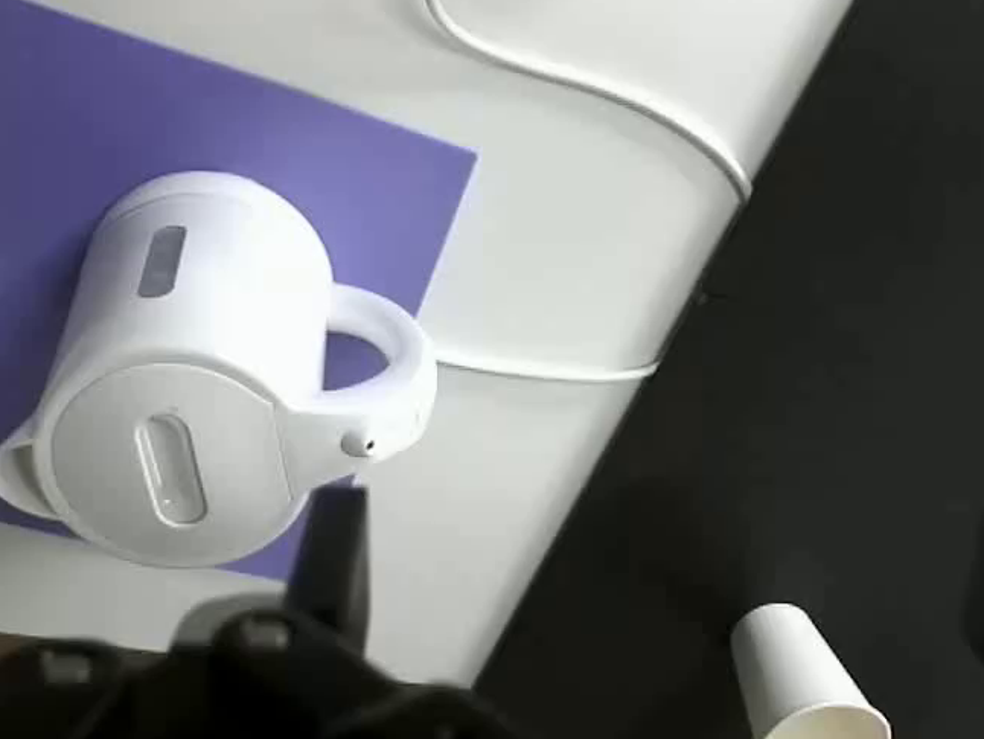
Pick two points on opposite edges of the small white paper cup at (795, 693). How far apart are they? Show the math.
Physical size: about 7.2 cm
Endpoints: (744, 705), (854, 681)
Size in pixels = sqrt((854 - 744)^2 + (705 - 681)^2) = 113 px
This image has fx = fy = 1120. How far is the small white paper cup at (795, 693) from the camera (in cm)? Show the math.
Distance = focal length * physical size / size in pixels = 1120 * 7.2 / 113 = 71.4 cm
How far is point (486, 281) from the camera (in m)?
0.648
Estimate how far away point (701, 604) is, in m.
0.793
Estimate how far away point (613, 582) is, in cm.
77.6
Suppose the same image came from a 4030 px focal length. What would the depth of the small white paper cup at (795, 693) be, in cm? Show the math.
Distance = focal length * physical size / size in pixels = 4030 * 7.2 / 113 = 256.8 cm
